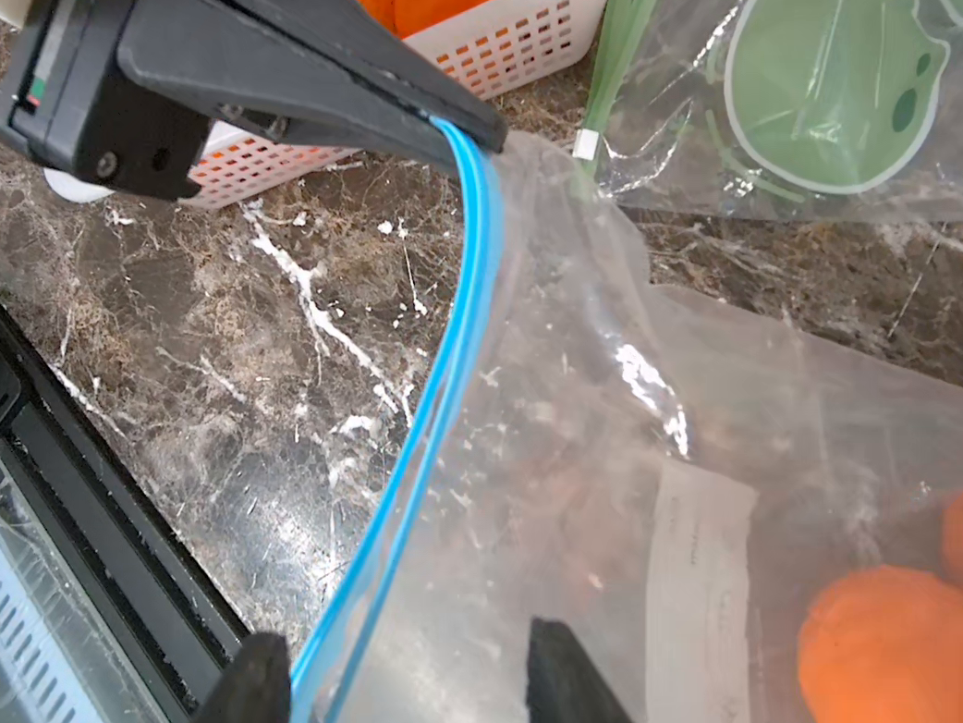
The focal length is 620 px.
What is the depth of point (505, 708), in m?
0.293
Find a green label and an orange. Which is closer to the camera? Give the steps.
Green label: pixel (837, 65), depth: about 28.2 cm
Orange: pixel (918, 673), depth: about 20.6 cm
Comparison: 20.6 < 28.2
Closer: orange
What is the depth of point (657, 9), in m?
0.313
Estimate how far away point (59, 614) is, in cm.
38.5
